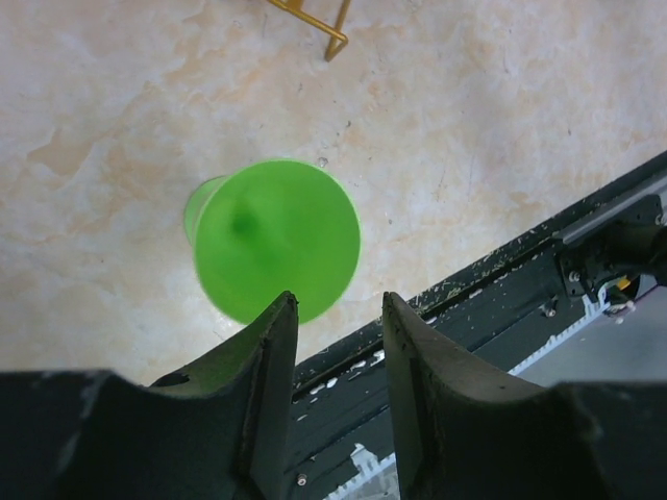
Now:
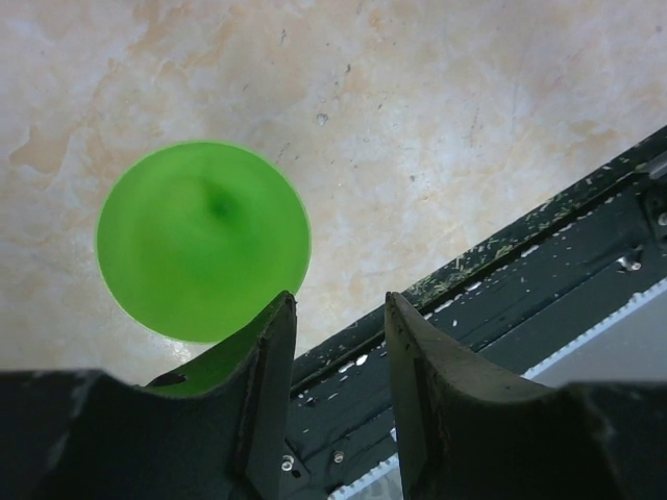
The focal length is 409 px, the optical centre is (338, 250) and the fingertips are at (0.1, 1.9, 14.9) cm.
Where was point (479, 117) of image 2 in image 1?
[445, 178]
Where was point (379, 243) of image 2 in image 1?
[358, 274]
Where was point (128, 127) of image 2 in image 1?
[151, 143]
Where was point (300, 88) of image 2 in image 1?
[308, 133]
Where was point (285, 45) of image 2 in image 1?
[300, 96]
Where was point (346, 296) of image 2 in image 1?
[325, 321]
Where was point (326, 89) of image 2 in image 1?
[329, 137]
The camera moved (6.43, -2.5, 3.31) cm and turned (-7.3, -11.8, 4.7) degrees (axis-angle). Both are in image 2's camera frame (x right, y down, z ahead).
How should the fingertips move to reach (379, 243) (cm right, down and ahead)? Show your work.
In image 1: (358, 274)
Lens distortion: small
Without the rotation = (358, 274) rotated by (7.3, 11.8, -4.7) degrees = (444, 216)
Disparity in x = 444 - 379 = 65 px
Pixels from centre = 444 - 338 = 106 px
Depth = (focal length × move right - pixels from centre × move ahead) / disparity = (409 × 6.43 - 106 × 3.31) / 65 = (2629.87 - 350.86) / 65 = 2279.01 / 65 = 35.1 cm
Right of the camera = (x - centre x) × depth / focal length = (379 - 338) × 35.1 / 409 = 3.5 cm
Down from the camera = (y - centre y) × depth / focal length = (243 - 250) × 35.1 / 409 = -0.6 cm
Offset = (right, down, depth) - fingertips = (3.5, -0.6, 35.1) - (0.1, 1.9, 14.9) = (3.4, -2.5, 20.2) cm
Between the fingers? no
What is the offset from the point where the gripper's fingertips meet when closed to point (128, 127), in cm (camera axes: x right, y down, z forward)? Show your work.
In image 1: (151, 143)
Lens distortion: small
Without the rotation = (151, 143) rotated by (7.3, 11.8, -4.7) degrees = (231, 107)
Disparity in x = 231 - 128 = 103 px
Pixels from centre = 231 - 338 = -107 px
Depth = (focal length × move right - pixels from centre × move ahead) / disparity = (409 × 6.43 - (-107) × 3.31) / 103 = (2629.87 - (-354.17)) / 103 = 2984.04 / 103 = 29.0 cm
Right of the camera ≈ -15.1 cm
Down from the camera ≈ -8.8 cm
Offset = (right, down, depth) - fingertips = (-15.1, -8.8, 29.0) - (0.1, 1.9, 14.9) = (-15.2, -10.7, 14.1) cm
Between the fingers? no
